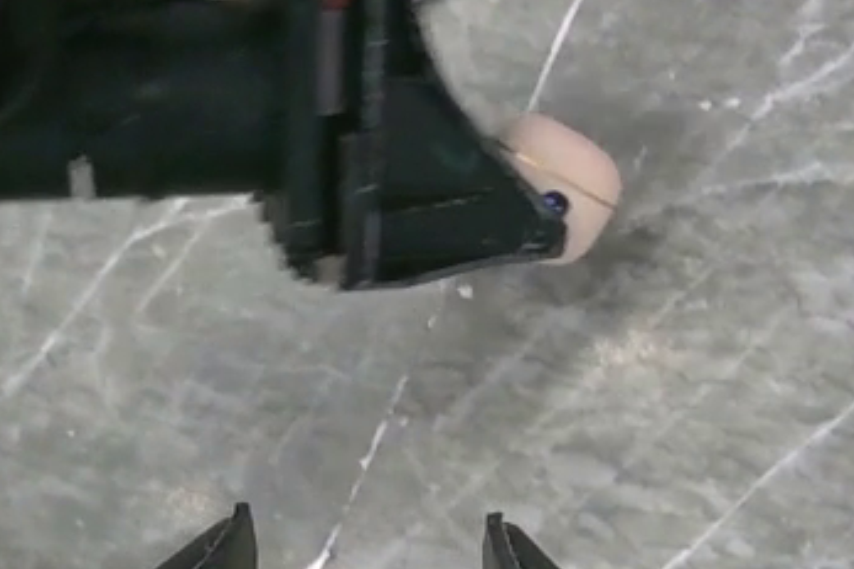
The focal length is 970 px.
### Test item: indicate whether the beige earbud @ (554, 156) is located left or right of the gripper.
right

